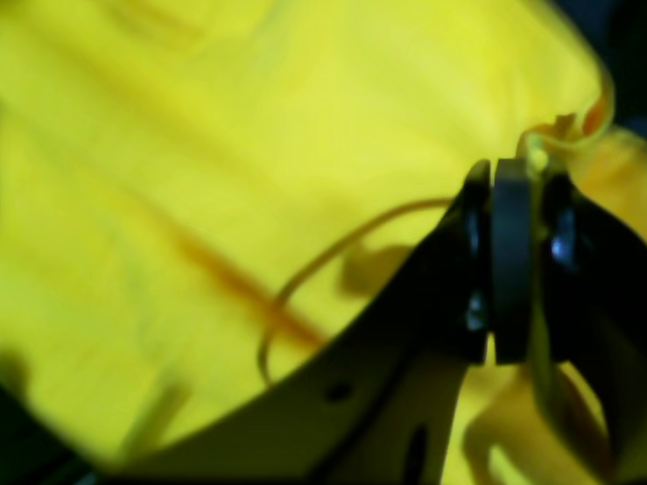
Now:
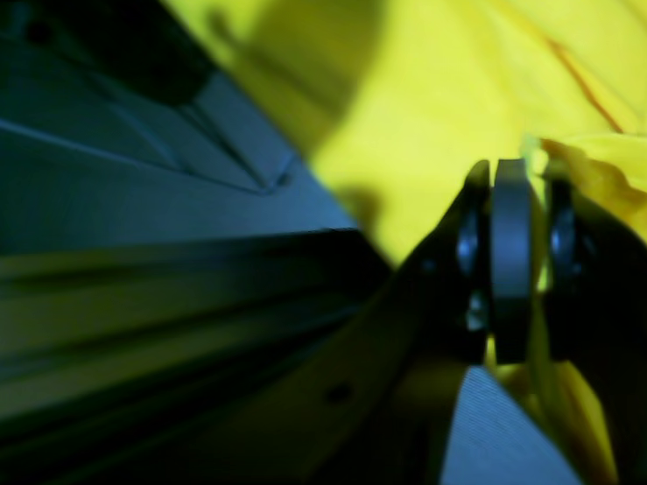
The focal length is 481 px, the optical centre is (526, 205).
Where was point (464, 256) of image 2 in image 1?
on the gripper
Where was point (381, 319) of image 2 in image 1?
on the gripper
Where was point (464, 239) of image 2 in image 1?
on the gripper
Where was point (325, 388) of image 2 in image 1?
on the gripper
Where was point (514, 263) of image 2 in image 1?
moved
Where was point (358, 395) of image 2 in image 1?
on the gripper
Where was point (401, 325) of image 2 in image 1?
on the gripper
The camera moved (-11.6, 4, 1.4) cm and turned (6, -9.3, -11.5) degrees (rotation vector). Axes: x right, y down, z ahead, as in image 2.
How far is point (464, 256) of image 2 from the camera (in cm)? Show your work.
Match in image 1: it moves with the camera, so can't triangulate
Depth by eye ≈ 8.6 cm
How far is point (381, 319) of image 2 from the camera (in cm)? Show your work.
Match in image 1: it moves with the camera, so can't triangulate
Depth by eye ≈ 7.0 cm
